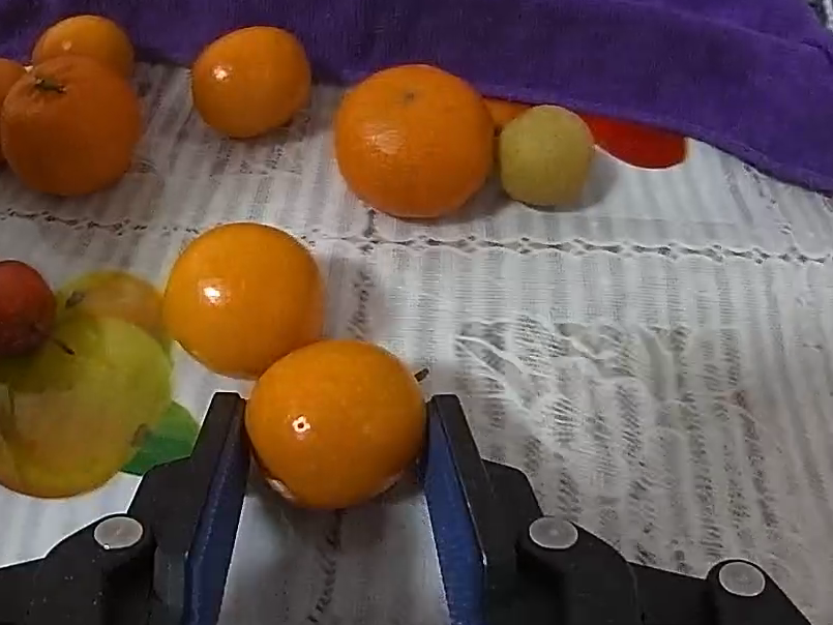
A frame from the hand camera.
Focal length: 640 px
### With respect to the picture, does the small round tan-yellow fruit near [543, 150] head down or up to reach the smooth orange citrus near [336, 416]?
Down

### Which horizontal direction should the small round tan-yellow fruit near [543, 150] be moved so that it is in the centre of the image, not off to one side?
Left

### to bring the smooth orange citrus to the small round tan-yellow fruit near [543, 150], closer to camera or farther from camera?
Farther

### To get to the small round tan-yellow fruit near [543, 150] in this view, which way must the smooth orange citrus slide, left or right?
Right

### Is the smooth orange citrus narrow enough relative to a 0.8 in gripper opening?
Nope

